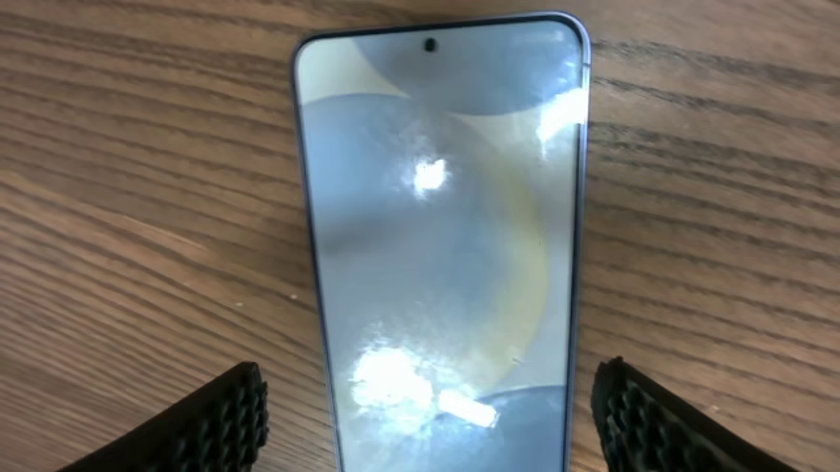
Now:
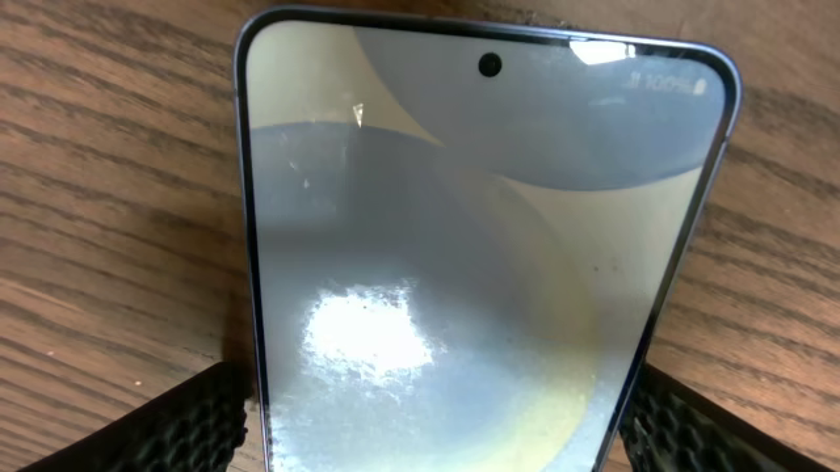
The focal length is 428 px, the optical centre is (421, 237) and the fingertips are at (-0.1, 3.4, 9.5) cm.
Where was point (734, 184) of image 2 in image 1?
[627, 107]
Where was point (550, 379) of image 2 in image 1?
[522, 259]
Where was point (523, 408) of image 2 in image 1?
[507, 294]
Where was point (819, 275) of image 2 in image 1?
[716, 169]
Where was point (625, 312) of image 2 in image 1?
[555, 198]
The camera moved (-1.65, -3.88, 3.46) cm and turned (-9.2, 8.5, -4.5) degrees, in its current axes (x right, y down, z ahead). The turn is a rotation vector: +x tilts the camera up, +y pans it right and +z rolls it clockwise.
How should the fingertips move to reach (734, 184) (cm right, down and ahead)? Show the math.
Same point in image 1: (627, 107)
Lens distortion: small
Corrected for the turn = (627, 107) rotated by (9.2, -8.5, 4.5) degrees = (575, 53)
Parallax in x = 575 - 734 = -159 px
Pixels from centre = 575 - 421 = 154 px
Depth = (focal length × move right - pixels from centre × move ahead) / parallax = (428 × (-1.65) - 154 × 3.46) / (-159) = (-706.2 - 532.84) / (-159) = -1239.04 / (-159) = 7.8 cm
Right of the camera = (x - centre x) × depth / focal length = (734 - 421) × 7.8 / 428 = 5.7 cm
Down from the camera = (y - centre y) × depth / focal length = (184 - 237) × 7.8 / 428 = -1.0 cm
Offset = (right, down, depth) - fingertips = (5.7, -1.0, 7.8) - (-0.1, 3.4, 9.5) = (5.8, -4.4, -1.7) cm
Between the fingers? no
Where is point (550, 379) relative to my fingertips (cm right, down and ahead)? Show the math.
Same point in image 1: (522, 259)
Lens distortion: small
Corrected for the turn = (522, 259) rotated by (9.2, -8.5, 4.5) degrees = (458, 196)
Parallax in y = 196 - 379 = -183 px
Pixels from centre = 196 - 237 = -41 px
Depth = (focal length × move down - pixels from centre × move ahead) / parallax = (428 × (-3.88) - (-41) × 3.46) / (-183) = (-1660.64 - (-141.86)) / (-183) = -1518.78 / (-183) = 8.3 cm
Right of the camera = (x - centre x) × depth / focal length = (550 - 421) × 8.3 / 428 = 2.5 cm
Down from the camera = (y - centre y) × depth / focal length = (379 - 237) × 8.3 / 428 = 2.8 cm
Offset = (right, down, depth) - fingertips = (2.5, 2.8, 8.3) - (-0.1, 3.4, 9.5) = (2.6, -0.6, -1.2) cm
Between the fingers? maybe
